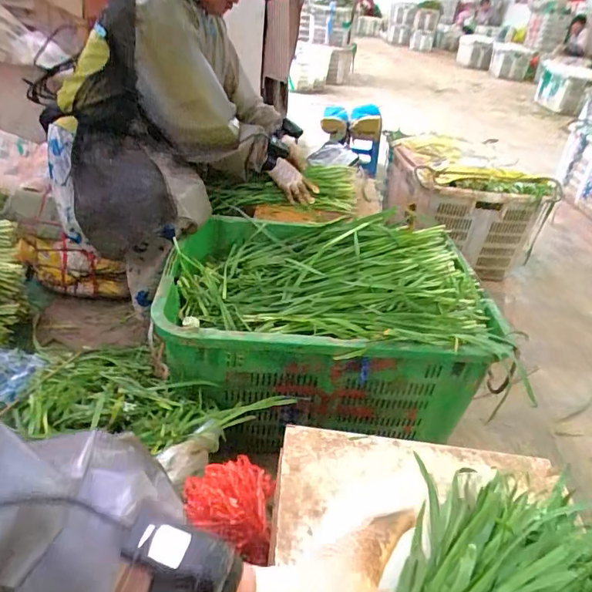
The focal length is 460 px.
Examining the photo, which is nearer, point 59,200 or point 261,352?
point 261,352

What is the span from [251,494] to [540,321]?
4.286ft

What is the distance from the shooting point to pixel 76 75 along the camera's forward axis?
1181 mm

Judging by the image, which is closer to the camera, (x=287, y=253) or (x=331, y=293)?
(x=331, y=293)

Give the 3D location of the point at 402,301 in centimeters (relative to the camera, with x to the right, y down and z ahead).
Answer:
(21.4, 1.0, 92.8)

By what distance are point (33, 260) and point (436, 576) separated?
135.2cm

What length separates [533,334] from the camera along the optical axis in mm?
1512

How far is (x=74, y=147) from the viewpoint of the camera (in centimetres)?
116.1

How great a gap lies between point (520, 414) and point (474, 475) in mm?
669

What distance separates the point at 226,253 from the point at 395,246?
0.429 meters

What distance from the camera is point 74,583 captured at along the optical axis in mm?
308

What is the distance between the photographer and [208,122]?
1153 mm

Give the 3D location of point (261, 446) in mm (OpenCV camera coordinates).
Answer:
(-75, 329, 1009)

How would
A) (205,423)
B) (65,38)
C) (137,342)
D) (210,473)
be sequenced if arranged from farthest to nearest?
(65,38) > (137,342) > (205,423) > (210,473)

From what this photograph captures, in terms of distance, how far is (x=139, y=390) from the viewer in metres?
0.848

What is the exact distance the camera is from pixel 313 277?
3.243ft

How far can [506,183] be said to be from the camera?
63.40 inches

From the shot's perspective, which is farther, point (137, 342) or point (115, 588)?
point (137, 342)

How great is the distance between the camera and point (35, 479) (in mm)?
317

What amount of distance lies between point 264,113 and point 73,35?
1.152 m

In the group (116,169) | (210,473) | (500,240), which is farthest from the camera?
(500,240)

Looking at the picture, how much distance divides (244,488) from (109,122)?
95.2 centimetres

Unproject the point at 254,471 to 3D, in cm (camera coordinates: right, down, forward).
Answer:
(-6.1, 26.0, 68.7)
